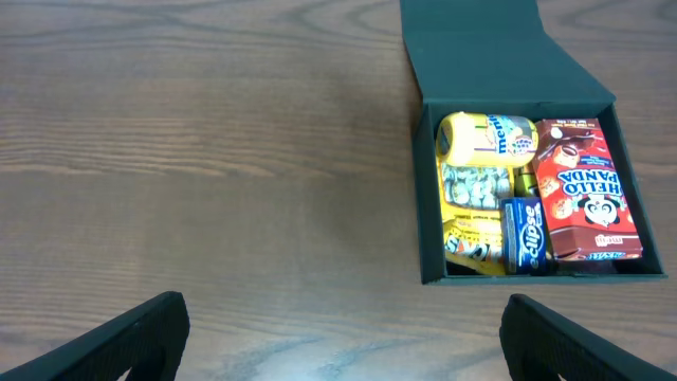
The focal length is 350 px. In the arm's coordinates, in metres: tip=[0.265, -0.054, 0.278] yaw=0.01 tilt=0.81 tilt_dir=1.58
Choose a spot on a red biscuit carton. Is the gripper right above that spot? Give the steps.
Red biscuit carton: pixel (588, 217)
Spot straight below the gripper: (340, 315)
Error right in the image ≈ 0.228 m
Error up in the image ≈ 0.086 m
Image right, in the arm's axes = (cos(yaw), sin(yaw)) = (cos(0.01), sin(0.01)) = (1.000, 0.010)
Image up, in the arm's axes = (-sin(yaw), cos(yaw)) = (-0.010, 1.000)
Move = error right × image right + error up × image up = 0.228 × (1.000, 0.010) + 0.086 × (-0.010, 1.000) = (0.227, 0.088) m
Goal = tip + move = (0.265, -0.054) + (0.227, 0.088) = (0.492, 0.034) m
Length of the move = √(0.227² + 0.088²) = 0.243 m
Lined up (within 0.02 m)? 0.243 ≥ 0.02, so no
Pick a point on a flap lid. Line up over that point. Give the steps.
Flap lid: pixel (488, 57)
Spot straight below the gripper: (340, 315)
Error right in the image ≈ 0.181 m
Error up in the image ≈ 0.303 m
Image right, in the arm's axes = (cos(yaw), sin(yaw)) = (cos(0.01), sin(0.01)) = (1.000, 0.010)
Image up, in the arm's axes = (-sin(yaw), cos(yaw)) = (-0.010, 1.000)
Move = error right × image right + error up × image up = 0.181 × (1.000, 0.010) + 0.303 × (-0.010, 1.000) = (0.178, 0.305) m
Goal = tip + move = (0.265, -0.054) + (0.178, 0.305) = (0.443, 0.251) m
Length of the move = √(0.178² + 0.305²) = 0.353 m
Lined up before the move (within 0.02 m)? 0.353 ≥ 0.02, so no
